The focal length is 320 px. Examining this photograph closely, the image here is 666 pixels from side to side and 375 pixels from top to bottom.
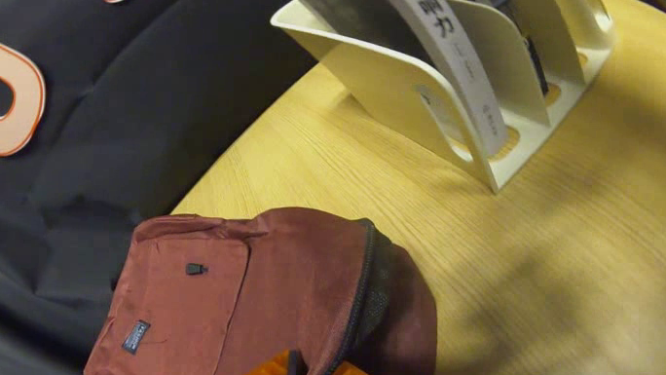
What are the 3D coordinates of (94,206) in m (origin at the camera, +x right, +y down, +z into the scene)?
(-0.534, 0.031, 0.554)

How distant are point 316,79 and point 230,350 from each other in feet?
1.81

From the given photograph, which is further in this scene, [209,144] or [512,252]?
[209,144]

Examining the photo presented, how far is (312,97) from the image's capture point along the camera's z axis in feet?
1.81

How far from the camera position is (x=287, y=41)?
57.2 centimetres

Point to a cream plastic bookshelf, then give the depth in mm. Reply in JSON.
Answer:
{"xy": [413, 96], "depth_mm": 222}

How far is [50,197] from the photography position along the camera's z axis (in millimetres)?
480

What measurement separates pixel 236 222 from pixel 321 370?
22.2cm

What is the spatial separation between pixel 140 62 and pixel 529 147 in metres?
0.58

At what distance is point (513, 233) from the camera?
21.4cm

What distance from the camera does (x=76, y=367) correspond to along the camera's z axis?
403mm

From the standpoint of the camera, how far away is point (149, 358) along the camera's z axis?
23.1cm

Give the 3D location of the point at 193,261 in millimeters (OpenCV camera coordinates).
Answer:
(-149, 88, 299)

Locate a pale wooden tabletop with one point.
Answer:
(609, 244)

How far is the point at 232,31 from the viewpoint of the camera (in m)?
0.50

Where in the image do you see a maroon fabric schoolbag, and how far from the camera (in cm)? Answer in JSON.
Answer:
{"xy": [218, 313], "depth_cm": 24.6}

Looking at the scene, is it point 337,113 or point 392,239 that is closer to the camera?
point 392,239

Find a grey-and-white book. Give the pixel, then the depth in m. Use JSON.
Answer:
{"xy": [443, 39], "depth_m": 0.179}

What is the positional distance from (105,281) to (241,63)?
61.9cm

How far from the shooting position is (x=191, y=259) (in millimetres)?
303

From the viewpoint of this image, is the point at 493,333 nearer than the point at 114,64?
Yes
